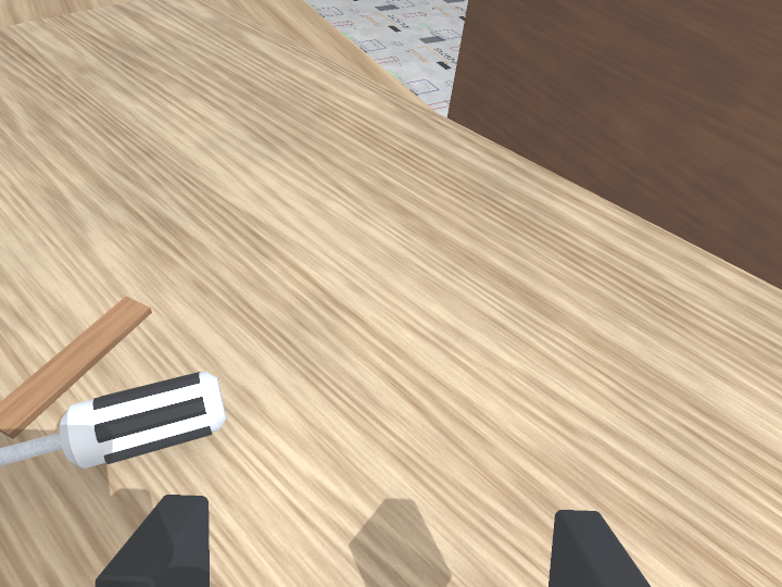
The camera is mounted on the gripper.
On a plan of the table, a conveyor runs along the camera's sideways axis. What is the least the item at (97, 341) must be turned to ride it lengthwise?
65°.
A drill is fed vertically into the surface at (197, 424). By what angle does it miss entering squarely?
68°.
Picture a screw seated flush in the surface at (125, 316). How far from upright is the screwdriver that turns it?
0°.
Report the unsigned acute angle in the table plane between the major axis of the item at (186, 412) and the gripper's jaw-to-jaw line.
23°.
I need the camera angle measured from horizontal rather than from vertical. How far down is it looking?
47°.
